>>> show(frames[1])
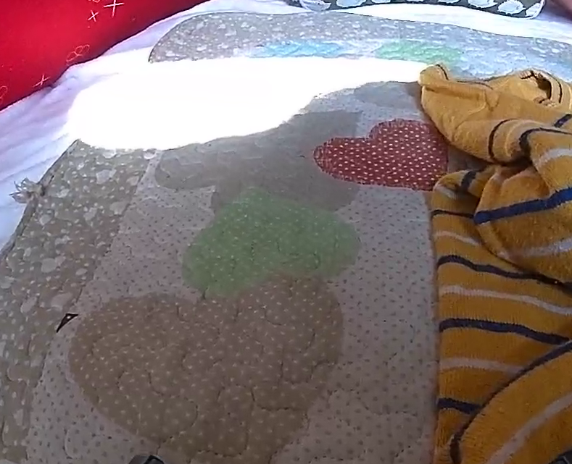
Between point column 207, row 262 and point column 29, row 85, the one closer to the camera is point column 207, row 262.
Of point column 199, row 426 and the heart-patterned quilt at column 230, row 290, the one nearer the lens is point column 199, row 426.
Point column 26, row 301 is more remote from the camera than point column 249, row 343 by 0.034 m.
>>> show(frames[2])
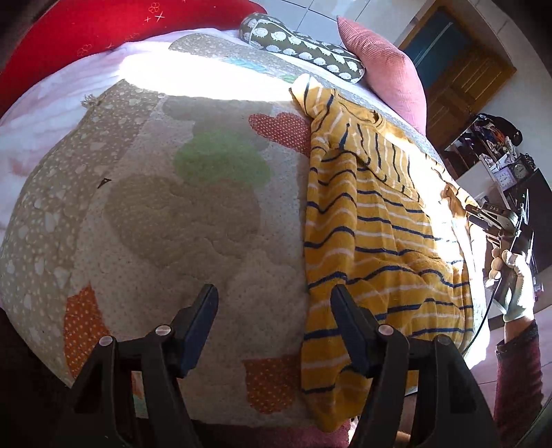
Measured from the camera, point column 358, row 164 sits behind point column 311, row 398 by 0.143 m.
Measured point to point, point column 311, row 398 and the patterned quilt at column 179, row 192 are 0.183 m apart.
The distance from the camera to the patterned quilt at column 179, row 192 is 0.153 m.
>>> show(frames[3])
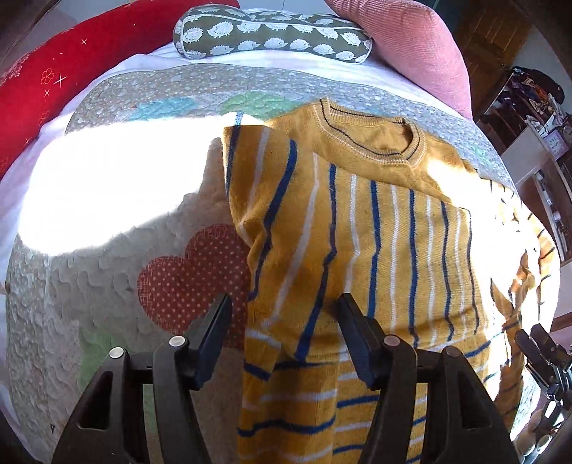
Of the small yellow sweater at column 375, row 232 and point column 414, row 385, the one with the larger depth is the small yellow sweater at column 375, row 232.
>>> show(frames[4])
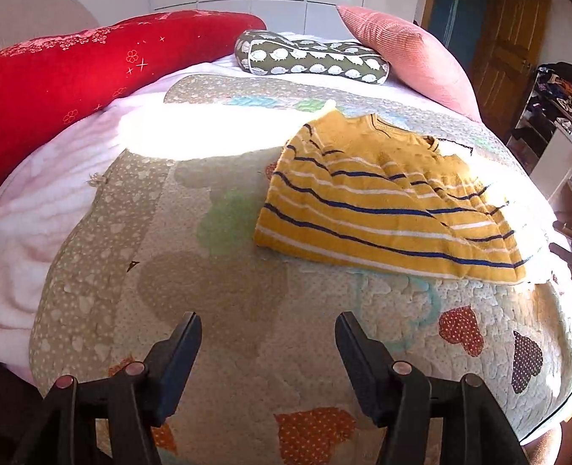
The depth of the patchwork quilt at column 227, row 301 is 0.201 m.
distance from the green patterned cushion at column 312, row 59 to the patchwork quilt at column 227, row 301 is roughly 0.614 m
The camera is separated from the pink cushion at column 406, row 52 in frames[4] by 0.454 m.
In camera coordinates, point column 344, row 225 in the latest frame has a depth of 0.240 m.
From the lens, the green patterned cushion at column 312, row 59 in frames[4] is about 0.548 m away.
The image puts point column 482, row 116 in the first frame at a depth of 0.272 m.
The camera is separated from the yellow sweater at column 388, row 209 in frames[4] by 0.244 m.
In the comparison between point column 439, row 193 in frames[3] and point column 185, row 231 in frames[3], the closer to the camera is point column 185, row 231 in frames[3].
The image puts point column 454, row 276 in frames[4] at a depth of 0.223 m.
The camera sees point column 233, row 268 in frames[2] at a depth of 0.140 m.
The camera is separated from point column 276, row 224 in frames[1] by 0.258 m.
